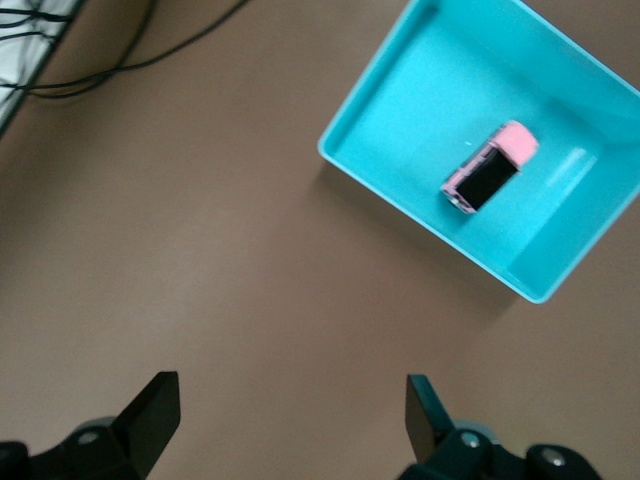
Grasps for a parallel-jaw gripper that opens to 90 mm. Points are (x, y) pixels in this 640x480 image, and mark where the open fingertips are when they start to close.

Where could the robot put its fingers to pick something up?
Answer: [[458, 146], [508, 191]]

